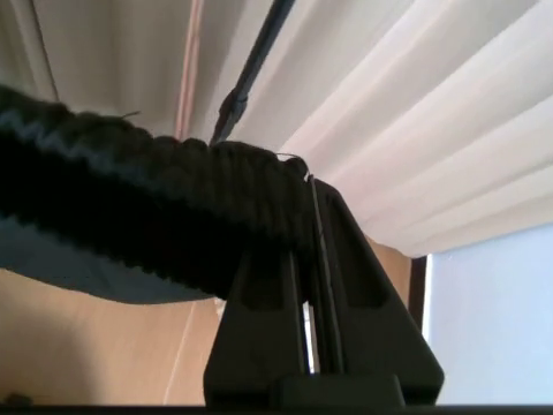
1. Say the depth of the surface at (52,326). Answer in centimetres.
Approximately 105.8 cm.
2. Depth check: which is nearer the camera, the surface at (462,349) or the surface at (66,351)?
The surface at (66,351).
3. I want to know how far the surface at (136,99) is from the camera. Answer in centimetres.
Approximately 97.7 cm.
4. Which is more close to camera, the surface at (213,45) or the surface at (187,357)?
The surface at (213,45).
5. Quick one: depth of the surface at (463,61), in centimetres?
Approximately 67.7 cm.
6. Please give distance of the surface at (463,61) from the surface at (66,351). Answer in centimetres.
Approximately 120.9 cm.
